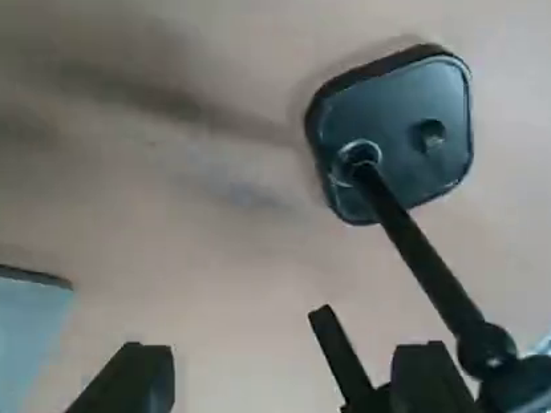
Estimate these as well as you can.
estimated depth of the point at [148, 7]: 280 millimeters
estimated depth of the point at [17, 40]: 274 millimeters
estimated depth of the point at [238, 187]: 365 millimeters
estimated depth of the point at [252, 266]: 412 millimeters
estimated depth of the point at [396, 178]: 380 millimeters
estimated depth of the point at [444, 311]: 251 millimeters
